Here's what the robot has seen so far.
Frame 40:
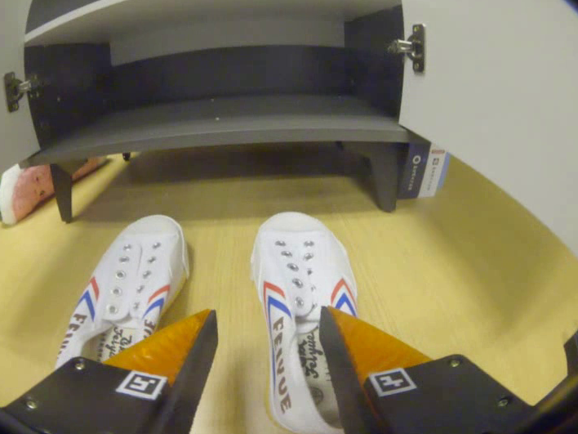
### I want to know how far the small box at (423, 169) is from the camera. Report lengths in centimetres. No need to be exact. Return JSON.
{"value_cm": 33}

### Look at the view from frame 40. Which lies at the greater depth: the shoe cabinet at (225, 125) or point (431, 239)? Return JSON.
{"value": "point (431, 239)"}

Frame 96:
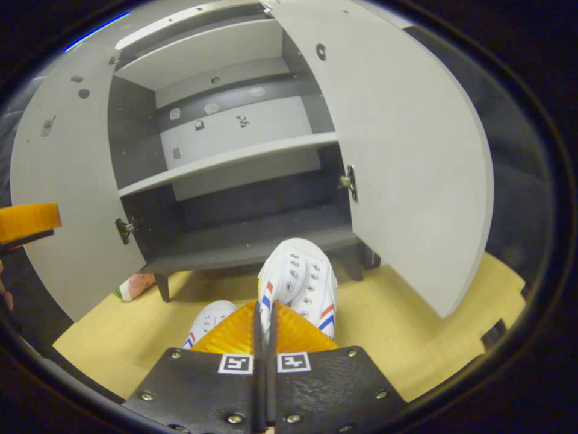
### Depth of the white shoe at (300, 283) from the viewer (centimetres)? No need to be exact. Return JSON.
{"value_cm": 18}

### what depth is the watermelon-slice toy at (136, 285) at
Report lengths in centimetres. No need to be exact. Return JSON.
{"value_cm": 39}

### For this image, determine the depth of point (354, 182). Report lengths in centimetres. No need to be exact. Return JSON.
{"value_cm": 29}

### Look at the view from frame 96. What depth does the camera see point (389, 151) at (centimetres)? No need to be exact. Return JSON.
{"value_cm": 17}

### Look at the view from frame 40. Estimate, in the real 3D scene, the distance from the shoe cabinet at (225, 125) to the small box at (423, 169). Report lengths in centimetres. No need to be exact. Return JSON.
{"value_cm": 27}

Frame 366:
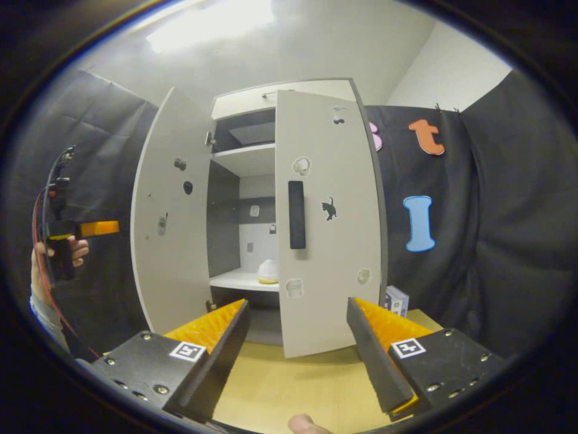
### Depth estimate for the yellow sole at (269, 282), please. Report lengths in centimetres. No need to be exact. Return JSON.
{"value_cm": 51}

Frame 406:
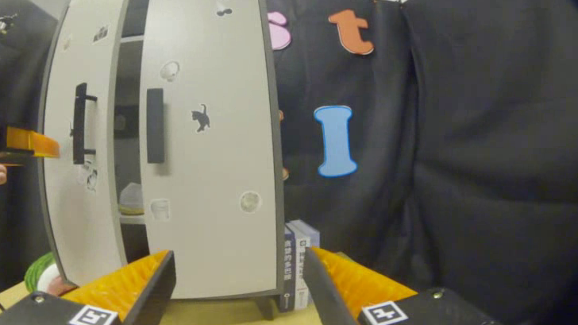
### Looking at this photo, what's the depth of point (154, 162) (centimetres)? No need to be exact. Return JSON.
{"value_cm": 40}

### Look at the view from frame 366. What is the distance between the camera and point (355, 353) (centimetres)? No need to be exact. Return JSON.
{"value_cm": 46}

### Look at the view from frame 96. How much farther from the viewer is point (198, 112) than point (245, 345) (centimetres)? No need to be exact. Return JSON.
{"value_cm": 45}

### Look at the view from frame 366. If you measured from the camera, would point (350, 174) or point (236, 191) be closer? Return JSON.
{"value": "point (350, 174)"}

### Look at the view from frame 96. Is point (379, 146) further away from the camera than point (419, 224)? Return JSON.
{"value": true}

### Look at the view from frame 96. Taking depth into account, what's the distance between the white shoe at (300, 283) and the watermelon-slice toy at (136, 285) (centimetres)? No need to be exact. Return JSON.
{"value_cm": 51}

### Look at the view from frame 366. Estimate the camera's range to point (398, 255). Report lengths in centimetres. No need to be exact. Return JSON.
{"value_cm": 86}

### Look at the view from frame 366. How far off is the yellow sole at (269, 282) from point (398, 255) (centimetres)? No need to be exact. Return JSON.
{"value_cm": 71}

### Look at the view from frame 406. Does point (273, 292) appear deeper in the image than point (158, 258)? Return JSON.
{"value": true}

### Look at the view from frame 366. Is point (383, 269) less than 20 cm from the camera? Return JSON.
{"value": false}

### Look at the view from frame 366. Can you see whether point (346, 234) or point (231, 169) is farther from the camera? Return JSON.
{"value": "point (231, 169)"}

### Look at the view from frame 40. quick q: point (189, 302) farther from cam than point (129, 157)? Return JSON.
{"value": false}

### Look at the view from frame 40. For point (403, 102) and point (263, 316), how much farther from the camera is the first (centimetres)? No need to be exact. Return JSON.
{"value_cm": 3}

